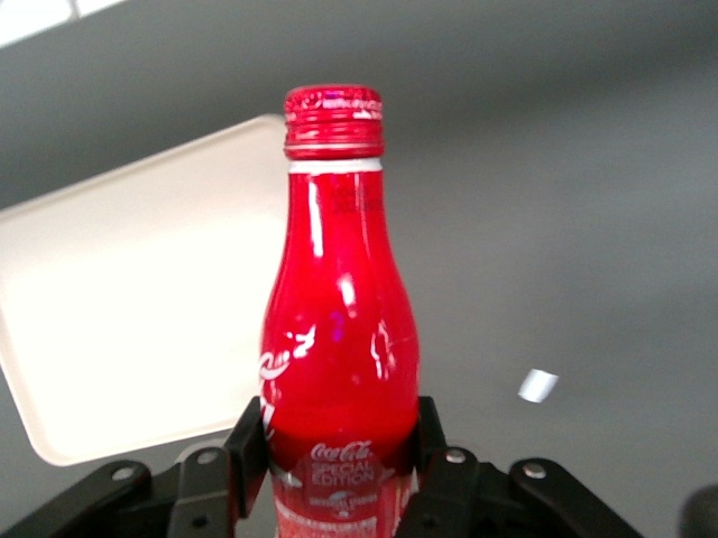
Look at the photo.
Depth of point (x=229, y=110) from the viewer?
37.4 centimeters, roughly.
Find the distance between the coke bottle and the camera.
Maybe 12.0 centimeters.
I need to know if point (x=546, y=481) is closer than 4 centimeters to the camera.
nope
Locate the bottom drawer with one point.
I'd need a view that shows the bottom drawer, and this one doesn't.
